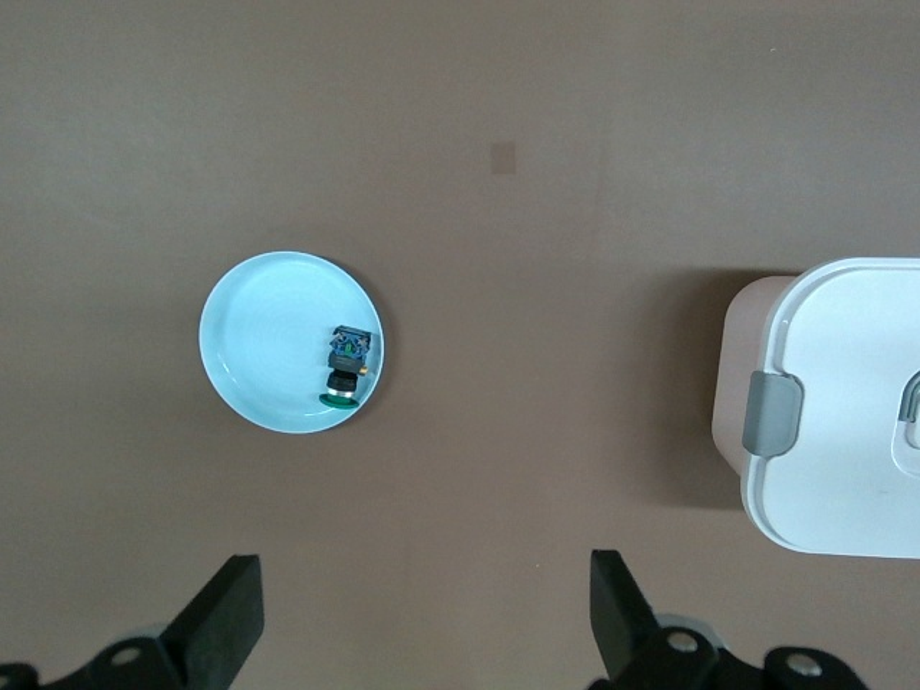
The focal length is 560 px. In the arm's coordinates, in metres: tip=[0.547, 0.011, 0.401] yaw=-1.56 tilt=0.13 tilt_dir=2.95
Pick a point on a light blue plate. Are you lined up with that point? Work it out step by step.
Light blue plate: at (273, 312)
Where the gripper would land: (464, 324)
Gap right in the image ≈ -0.193 m
Gap up in the image ≈ 0.017 m
Image right, in the arm's axes = (cos(yaw), sin(yaw)) = (cos(-1.56), sin(-1.56)) = (0.011, -1.000)
Image up, in the arm's axes = (-sin(yaw), cos(yaw)) = (1.000, 0.011)
Move = gap right × image right + gap up × image up = -0.193 × (0.011, -1.000) + 0.017 × (1.000, 0.011) = (0.015, 0.193) m
New position = tip + move = (0.547, 0.011) + (0.015, 0.193) = (0.562, 0.204) m
Distance to move = √(0.015² + 0.193²) = 0.194 m
Lined up (within 0.02 m)? 0.194 ≥ 0.02, so no
